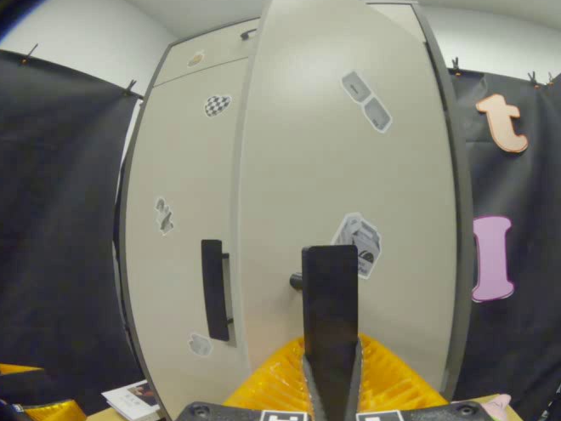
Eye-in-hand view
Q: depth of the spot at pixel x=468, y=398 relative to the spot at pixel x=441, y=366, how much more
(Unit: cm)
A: 40.7 cm
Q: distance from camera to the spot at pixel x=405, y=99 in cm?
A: 25.7 cm
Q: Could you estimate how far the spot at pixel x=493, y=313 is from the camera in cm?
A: 67.6 cm
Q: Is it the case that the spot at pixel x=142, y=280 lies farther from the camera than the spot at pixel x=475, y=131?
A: no
